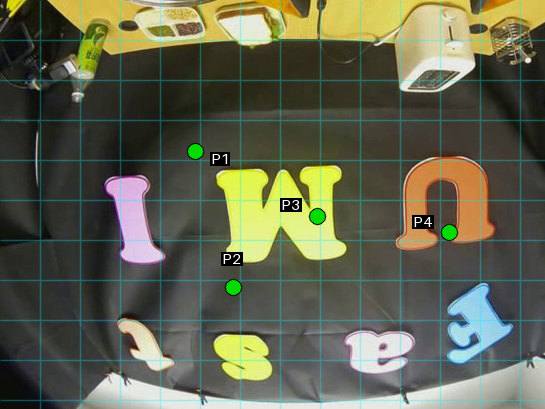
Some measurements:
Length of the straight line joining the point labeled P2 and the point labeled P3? Approx. 355 mm
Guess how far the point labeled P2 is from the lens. Approx. 906 mm
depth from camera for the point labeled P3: Approx. 836 mm
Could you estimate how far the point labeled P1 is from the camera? Approx. 834 mm
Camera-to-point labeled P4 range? Approx. 788 mm
